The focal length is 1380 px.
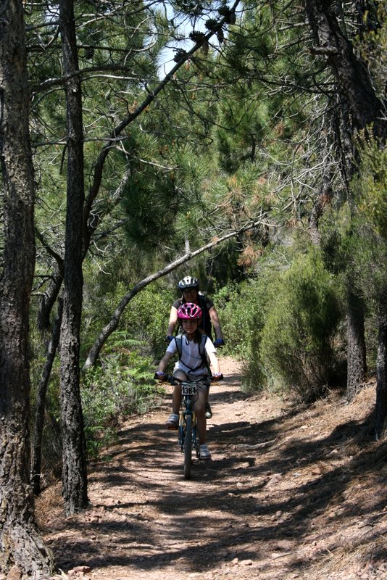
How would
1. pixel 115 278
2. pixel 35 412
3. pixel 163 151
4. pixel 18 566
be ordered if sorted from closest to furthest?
pixel 18 566
pixel 35 412
pixel 163 151
pixel 115 278

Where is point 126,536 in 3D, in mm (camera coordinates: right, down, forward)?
(-581, 2133, 11969)

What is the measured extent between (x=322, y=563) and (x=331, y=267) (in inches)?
300

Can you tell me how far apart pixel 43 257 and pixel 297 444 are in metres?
5.84

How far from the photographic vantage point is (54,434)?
18125 millimetres

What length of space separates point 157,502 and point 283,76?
615cm

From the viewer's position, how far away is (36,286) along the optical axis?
25.8m

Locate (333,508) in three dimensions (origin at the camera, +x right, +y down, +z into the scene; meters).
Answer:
(1.19, 1.86, 11.75)

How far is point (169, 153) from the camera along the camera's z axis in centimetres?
1962

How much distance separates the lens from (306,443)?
55.3 ft

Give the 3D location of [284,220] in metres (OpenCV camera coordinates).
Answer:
(1.31, -1.01, 19.87)

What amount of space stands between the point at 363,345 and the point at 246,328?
15.1 meters

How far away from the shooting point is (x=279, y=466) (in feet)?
52.3

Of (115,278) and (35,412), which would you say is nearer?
(35,412)

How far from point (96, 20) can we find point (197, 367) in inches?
164

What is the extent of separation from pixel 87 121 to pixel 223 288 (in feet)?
79.7

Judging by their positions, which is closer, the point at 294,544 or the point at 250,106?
the point at 294,544

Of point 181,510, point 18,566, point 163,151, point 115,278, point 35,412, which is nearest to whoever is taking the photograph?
point 18,566

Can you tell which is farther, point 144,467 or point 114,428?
point 114,428

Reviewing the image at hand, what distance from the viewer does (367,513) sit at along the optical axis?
1059 cm

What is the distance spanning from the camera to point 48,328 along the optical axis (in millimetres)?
25969

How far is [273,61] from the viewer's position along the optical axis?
58.6ft

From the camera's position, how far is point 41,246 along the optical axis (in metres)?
19.0
